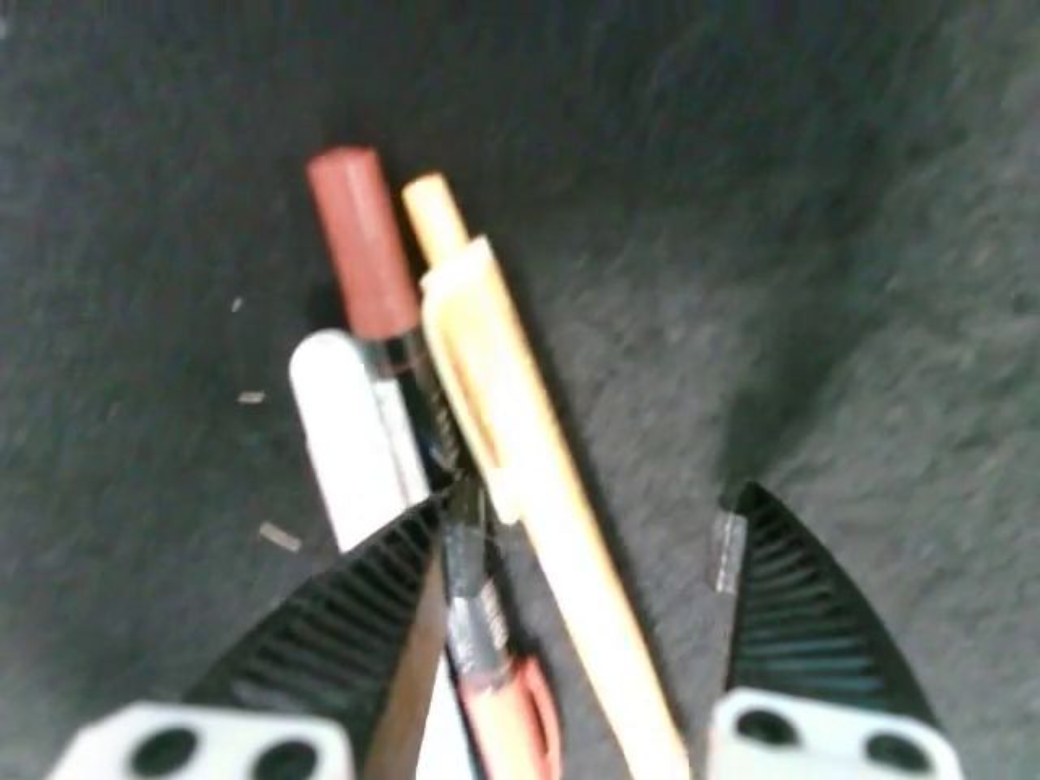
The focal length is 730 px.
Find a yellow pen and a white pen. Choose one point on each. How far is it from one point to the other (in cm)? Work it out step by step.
Yellow pen: pixel (520, 455), depth ≈ 13.1 cm
White pen: pixel (345, 415), depth ≈ 12.6 cm
Gap in the image plane ≈ 3.1 cm
Depth gap = 13.1 - 12.6 = 0.5 cm
Total distance = √(gap in the image plane² + depth gap²) = √(3.1² + 0.5²) = 3.1 cm
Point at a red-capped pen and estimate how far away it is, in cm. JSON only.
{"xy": [361, 244], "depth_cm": 11.5}
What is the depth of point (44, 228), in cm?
12.2
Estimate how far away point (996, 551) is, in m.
0.151
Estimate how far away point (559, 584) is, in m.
0.142
